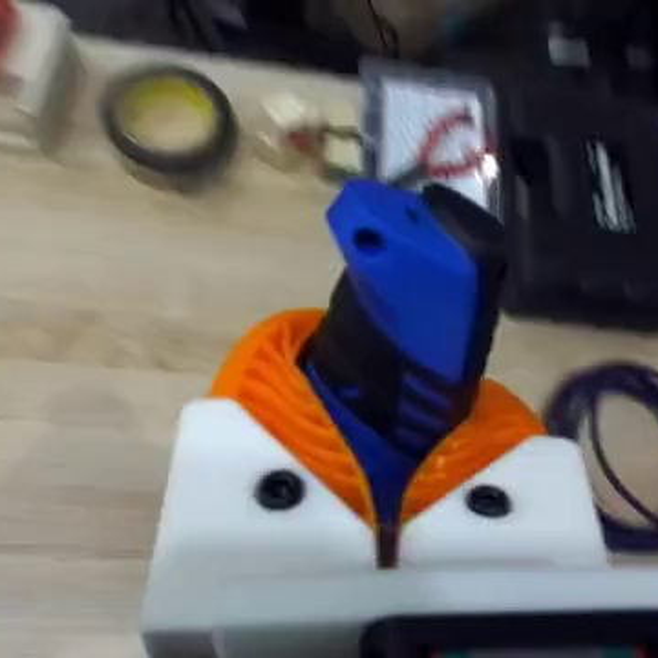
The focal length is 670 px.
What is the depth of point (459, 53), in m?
1.884
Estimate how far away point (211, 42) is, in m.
1.699
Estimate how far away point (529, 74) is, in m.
1.913
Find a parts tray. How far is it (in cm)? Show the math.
Location: (417, 134)
Opposite edges: (362, 139), (497, 136)
Span in pixels = sqrt((497 - 362)**2 + (139 - 136)**2) = 135 px
Physical span ~ 12.9 cm
Depth = focal length * physical span / span in pixels = 670 * 12.9 / 135 = 64.0 cm
